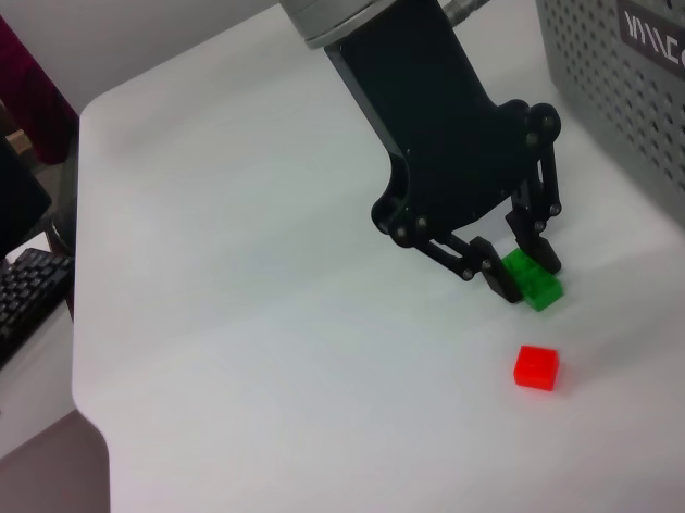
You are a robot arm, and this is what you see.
Depth to the green block seen at (x=532, y=279), please. 0.312 metres
The point at (x=127, y=150) — depth? 0.566 metres
How far away does the point at (x=225, y=365) sit from the point where this was shot? 0.362 metres
Estimate how far from the lens the point at (x=345, y=217) is. 0.407 metres
From where this photo was taken, how far away is the point at (x=410, y=282)? 0.353 metres
closer one? the point at (x=459, y=403) / the point at (x=315, y=334) the point at (x=459, y=403)
How far off is the point at (x=476, y=325) from whoever took this picture? 0.319 metres
